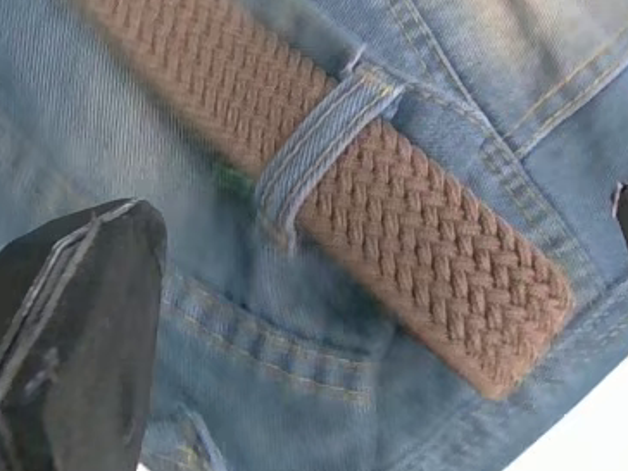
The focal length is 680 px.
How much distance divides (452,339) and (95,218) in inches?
4.74

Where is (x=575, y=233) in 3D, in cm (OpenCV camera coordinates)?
(7.9, -0.1, 20.2)

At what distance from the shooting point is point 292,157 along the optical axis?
177 mm

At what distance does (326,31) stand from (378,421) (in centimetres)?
10.7

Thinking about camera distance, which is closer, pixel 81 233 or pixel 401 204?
pixel 81 233

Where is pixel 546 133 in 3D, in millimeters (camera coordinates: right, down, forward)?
(72, -32, 204)

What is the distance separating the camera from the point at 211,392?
178mm

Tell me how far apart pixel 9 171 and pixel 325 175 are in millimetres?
81

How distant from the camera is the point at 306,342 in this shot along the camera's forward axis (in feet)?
0.59

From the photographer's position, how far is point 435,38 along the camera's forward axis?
199 millimetres

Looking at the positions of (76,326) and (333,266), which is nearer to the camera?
(76,326)

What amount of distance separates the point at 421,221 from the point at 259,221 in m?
0.04

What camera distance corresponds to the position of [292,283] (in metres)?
0.18

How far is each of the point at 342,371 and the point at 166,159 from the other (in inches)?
2.85

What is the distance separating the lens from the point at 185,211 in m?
0.18

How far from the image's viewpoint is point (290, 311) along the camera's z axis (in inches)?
7.13

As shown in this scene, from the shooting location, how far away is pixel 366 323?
183 millimetres

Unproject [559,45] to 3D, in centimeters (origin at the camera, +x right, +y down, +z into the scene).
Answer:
(7.9, -6.1, 20.8)

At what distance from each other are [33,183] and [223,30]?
2.50 inches

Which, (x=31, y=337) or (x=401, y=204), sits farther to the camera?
(x=401, y=204)

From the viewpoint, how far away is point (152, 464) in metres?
0.17
